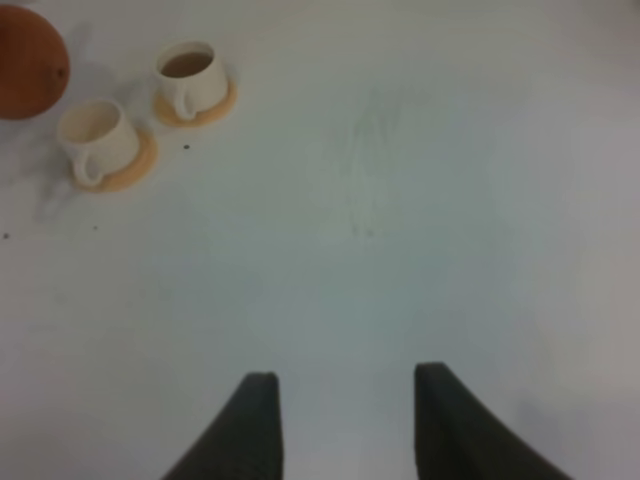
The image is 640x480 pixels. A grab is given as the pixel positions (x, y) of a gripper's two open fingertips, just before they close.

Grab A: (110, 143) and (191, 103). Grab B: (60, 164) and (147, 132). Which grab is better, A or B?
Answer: B

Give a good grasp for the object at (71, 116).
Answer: [[58, 167], [148, 129]]

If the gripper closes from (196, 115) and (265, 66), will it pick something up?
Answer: No

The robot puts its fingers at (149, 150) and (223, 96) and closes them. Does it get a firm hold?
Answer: No

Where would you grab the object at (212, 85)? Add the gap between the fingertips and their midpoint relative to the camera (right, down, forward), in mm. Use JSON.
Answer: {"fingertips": [[150, 98], [237, 73]], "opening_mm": 84, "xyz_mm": [-114, -146, 561]}

